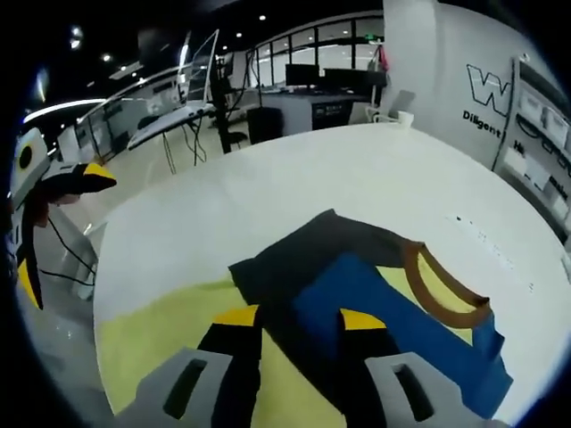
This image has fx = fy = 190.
Which sits closer to the camera, the point at (145, 220) or the point at (227, 296), in this frame?
The point at (227, 296).

Which sits closer to the camera, the point at (287, 269) or the point at (213, 199), in this frame?
The point at (287, 269).

Which sits closer to the camera, the point at (225, 193) or the point at (230, 244), in this frame?
The point at (230, 244).

Straight-line distance, the point at (213, 199) to the point at (287, 269)? Roughly is fine. Don't use digits.
Nineteen centimetres.

Please report the distance between the lens and the point at (169, 209). Roughly is fine. Don't use digits.
Twenty-eight centimetres.

Checking: how far is the point at (225, 193) from the point at (169, 209)? Roughly is fine. Don't use digits.
Eleven centimetres.

